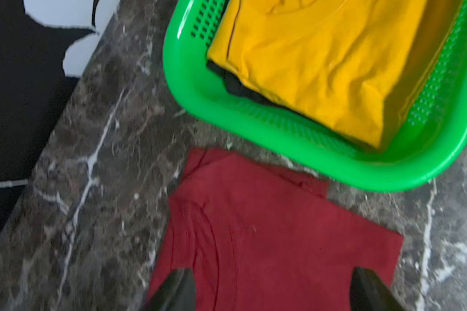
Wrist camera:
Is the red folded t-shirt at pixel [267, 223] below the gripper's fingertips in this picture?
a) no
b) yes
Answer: a)
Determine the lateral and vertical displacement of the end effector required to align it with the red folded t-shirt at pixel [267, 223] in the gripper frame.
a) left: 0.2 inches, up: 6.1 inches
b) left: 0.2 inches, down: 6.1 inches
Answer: b)
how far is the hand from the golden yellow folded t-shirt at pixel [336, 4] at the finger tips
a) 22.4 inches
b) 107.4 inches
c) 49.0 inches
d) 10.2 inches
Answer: d)
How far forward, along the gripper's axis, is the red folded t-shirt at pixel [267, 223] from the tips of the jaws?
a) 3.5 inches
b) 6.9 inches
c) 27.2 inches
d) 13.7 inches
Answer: b)
